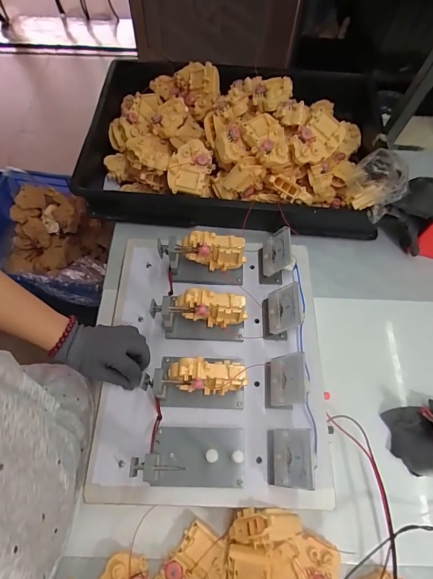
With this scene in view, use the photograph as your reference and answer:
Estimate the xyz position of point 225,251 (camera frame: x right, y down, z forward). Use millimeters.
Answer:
(13, -59, 523)

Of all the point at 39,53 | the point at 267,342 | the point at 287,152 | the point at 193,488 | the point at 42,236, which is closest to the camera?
the point at 193,488

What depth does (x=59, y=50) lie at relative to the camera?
7.093 ft

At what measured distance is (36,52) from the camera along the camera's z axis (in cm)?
212.2

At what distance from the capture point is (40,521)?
282 mm

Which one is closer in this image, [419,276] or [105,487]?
[105,487]

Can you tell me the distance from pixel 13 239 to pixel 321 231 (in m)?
1.048

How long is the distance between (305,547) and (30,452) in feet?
1.233

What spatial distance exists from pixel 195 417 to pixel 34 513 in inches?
9.44

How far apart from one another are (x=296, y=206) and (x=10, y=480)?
22.25 inches

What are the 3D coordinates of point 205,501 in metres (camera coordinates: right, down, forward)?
(-0.014, 0.266, 0.430)

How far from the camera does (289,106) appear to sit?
610 millimetres

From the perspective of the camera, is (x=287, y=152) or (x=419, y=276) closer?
(x=287, y=152)

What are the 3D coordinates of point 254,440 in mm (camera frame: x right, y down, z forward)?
(52, 206, 465)

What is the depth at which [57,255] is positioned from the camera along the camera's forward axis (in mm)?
1176

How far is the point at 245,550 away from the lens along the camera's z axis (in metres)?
0.420

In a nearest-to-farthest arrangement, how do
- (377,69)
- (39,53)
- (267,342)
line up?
1. (267,342)
2. (377,69)
3. (39,53)

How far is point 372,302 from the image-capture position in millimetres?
646

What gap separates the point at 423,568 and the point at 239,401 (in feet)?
1.093

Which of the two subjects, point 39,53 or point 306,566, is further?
point 39,53

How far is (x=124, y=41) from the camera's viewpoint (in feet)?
7.399

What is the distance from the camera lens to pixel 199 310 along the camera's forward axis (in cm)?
46.9

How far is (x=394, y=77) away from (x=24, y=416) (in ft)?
6.648
